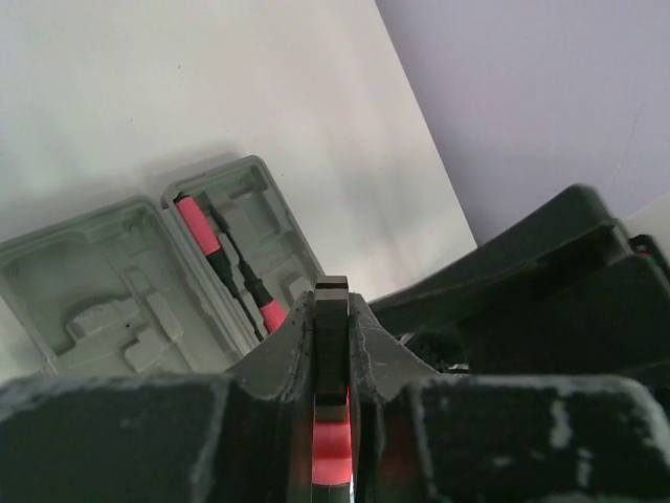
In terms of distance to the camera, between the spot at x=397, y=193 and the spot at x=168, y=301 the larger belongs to the spot at x=397, y=193.
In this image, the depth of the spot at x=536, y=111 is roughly 69 cm.
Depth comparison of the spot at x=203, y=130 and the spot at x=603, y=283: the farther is the spot at x=203, y=130.
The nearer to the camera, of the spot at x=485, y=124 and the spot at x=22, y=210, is the spot at x=22, y=210.
